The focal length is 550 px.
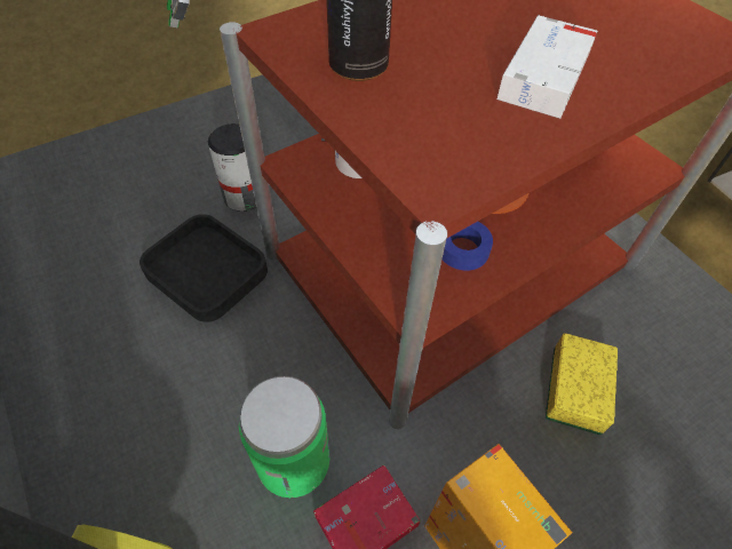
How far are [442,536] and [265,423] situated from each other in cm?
21.4

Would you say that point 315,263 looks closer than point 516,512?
No

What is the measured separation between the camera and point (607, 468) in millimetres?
629

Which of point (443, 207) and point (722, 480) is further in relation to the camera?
point (722, 480)

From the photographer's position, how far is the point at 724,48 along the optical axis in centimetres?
51.7

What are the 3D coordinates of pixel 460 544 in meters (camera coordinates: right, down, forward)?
(0.087, 0.249, 0.502)

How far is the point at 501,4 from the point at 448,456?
19.51 inches

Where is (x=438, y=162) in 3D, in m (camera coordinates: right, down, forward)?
(0.055, -0.085, 0.416)

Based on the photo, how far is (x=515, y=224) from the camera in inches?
23.71

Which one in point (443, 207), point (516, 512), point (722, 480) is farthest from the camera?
point (722, 480)

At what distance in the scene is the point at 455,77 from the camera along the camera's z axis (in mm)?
481

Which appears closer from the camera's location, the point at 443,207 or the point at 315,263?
the point at 443,207

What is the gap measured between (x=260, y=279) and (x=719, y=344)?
62.9 centimetres

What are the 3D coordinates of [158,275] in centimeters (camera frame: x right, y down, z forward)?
(-29.4, 0.1, 77.3)

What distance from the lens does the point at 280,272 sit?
0.783m

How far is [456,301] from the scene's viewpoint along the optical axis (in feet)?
1.776

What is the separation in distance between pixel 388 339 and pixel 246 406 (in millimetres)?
241

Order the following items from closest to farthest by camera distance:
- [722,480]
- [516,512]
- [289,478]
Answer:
[516,512], [289,478], [722,480]

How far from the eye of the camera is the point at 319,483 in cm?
60.3

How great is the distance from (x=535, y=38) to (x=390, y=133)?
0.535 feet

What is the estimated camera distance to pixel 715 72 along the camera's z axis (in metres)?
0.493

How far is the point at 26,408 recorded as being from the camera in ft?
2.155

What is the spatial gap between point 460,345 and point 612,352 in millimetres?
185
